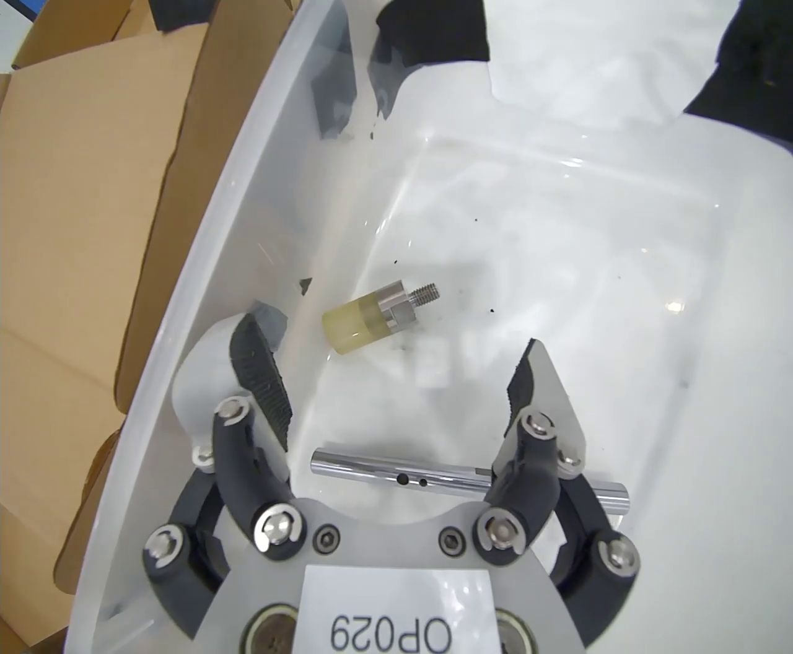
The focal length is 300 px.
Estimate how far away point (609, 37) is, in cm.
15.9
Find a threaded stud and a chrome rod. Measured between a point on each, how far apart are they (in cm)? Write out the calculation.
Threaded stud: pixel (372, 314), depth ≈ 15.4 cm
Chrome rod: pixel (402, 473), depth ≈ 15.3 cm
Difference across the image ≈ 8.3 cm
Depth difference = 15.4 − 15.3 = 0.1 cm
Total distance = √(difference across the image² + depth difference²) = √(8.3² + 0.1²) = 8.3 cm
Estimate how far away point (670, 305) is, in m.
0.14
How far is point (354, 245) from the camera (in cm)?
16.8
